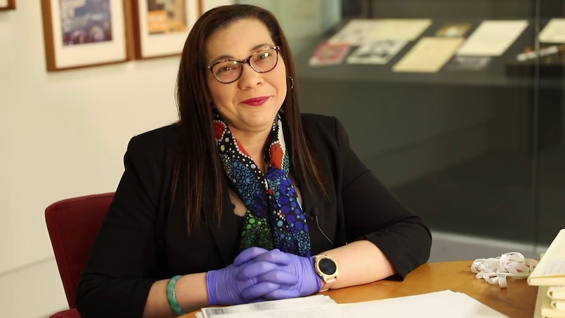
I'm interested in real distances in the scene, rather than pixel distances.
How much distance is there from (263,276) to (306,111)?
3.21m

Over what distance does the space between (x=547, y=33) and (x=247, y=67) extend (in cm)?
245

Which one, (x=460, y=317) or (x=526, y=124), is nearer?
(x=460, y=317)

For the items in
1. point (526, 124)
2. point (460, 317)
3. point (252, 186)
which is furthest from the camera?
point (526, 124)

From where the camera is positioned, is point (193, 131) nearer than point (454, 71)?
Yes

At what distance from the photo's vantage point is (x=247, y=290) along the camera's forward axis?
63.1 inches

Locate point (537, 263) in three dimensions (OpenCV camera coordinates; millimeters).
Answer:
(566, 231, 1707)

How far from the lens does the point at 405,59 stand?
431cm

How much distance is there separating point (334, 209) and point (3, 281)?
1960 mm

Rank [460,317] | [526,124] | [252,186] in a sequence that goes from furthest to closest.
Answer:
1. [526,124]
2. [252,186]
3. [460,317]

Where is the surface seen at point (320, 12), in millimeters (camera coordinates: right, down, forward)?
(227, -884, 4629)

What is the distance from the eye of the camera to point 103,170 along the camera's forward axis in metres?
3.83

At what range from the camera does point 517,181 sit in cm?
405

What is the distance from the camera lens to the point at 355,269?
5.65 feet

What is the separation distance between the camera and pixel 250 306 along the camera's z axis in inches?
60.1

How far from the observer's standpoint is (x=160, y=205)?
1850 mm

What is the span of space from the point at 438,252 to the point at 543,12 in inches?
55.9

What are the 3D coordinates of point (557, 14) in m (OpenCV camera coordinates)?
(1.35, -0.71, 3.77)

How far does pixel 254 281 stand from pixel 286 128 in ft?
1.86

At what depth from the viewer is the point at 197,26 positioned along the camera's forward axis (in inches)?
75.3

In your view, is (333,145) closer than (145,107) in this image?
Yes

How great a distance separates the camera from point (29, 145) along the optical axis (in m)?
3.41

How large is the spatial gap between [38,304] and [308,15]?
2308mm
